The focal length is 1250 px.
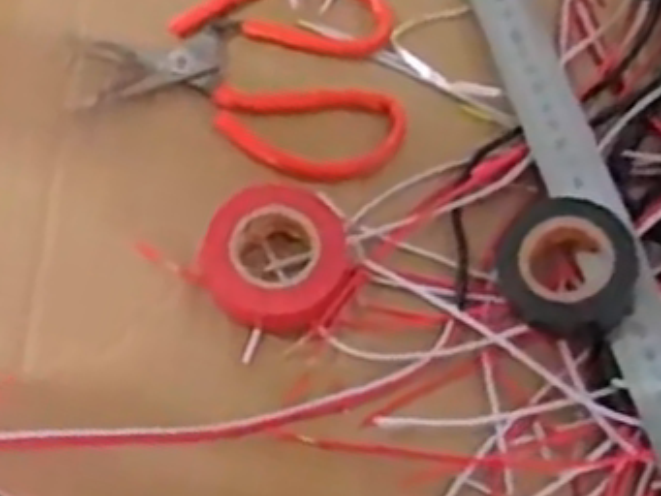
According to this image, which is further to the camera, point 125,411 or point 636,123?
point 636,123

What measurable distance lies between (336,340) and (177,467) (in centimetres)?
8.3

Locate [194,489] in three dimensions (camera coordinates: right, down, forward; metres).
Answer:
(-0.055, 0.097, 0.506)

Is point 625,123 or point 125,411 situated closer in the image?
point 125,411

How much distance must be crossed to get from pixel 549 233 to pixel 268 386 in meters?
0.134

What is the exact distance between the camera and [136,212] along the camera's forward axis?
52.9cm

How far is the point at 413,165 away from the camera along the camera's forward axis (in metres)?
0.549

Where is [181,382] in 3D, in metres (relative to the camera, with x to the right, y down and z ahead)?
(-0.061, 0.055, 0.507)

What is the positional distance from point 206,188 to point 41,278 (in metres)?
0.079

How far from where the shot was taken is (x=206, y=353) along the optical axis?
20.16 inches

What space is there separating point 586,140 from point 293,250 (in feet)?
0.444

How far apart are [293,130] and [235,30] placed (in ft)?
0.187

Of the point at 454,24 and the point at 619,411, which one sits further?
the point at 454,24

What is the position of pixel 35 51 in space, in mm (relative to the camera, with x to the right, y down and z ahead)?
(-133, -89, 554)

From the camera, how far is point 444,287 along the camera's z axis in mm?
527

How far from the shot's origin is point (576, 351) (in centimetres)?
52.0

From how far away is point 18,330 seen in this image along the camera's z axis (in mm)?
511

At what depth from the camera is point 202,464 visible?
0.507 m

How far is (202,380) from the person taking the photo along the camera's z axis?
0.508 metres

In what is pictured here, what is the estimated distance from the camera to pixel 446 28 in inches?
22.71

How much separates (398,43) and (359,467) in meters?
0.200
